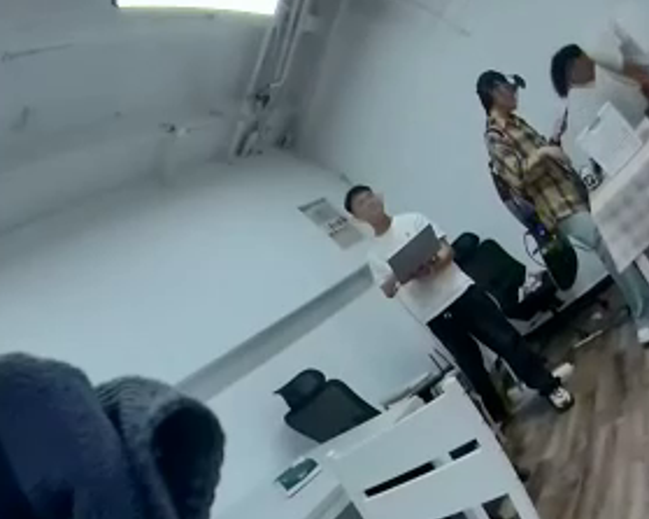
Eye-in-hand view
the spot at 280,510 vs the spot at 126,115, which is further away the spot at 126,115
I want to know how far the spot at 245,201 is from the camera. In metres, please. 3.05 m
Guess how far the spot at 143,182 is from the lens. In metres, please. 2.68 m
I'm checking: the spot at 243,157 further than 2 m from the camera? yes
